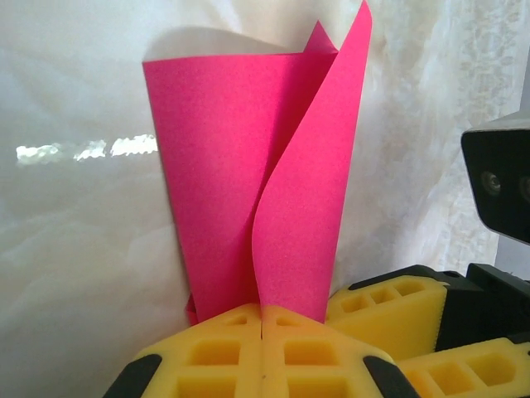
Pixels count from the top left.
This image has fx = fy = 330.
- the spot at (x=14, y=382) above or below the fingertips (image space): below
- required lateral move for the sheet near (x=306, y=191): right
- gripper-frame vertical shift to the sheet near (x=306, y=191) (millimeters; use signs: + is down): -33
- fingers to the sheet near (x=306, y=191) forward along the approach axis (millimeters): 17
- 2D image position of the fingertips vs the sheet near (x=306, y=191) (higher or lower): lower
